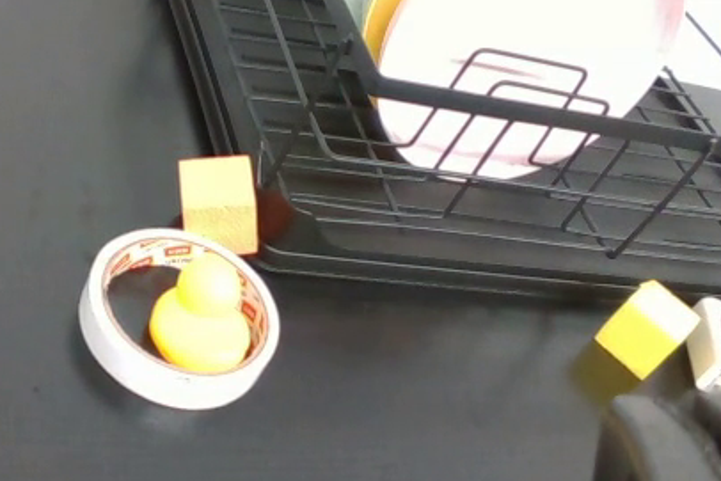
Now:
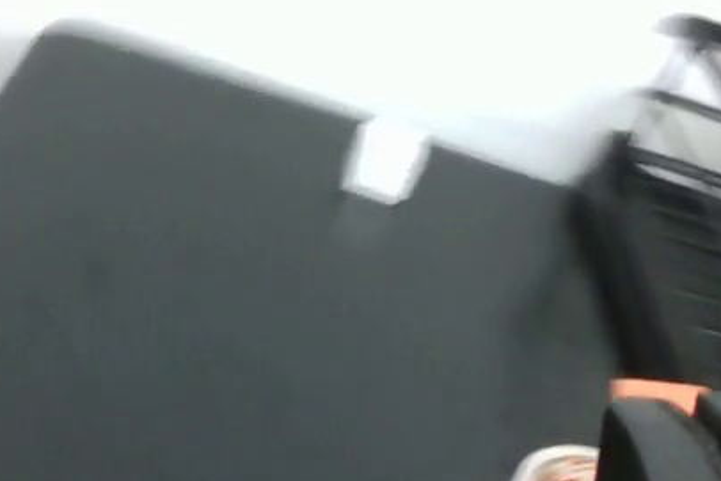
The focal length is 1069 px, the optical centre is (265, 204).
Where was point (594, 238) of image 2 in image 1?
[174, 15]
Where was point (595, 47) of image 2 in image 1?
out of view
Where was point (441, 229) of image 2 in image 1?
[23, 30]
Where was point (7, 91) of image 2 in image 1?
out of view
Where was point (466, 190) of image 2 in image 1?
out of view
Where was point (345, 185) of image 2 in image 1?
out of view
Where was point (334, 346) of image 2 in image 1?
out of view
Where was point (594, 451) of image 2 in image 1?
[166, 228]
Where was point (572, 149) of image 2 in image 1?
out of view
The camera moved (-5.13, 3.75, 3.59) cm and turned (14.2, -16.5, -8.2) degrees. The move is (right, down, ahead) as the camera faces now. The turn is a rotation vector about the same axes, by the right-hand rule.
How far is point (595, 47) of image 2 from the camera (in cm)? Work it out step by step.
Same point in image 1: out of view, so can't triangulate
Depth: about 68.2 cm
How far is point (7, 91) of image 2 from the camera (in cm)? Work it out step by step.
Same point in image 1: out of view, so can't triangulate
Depth: about 57.9 cm
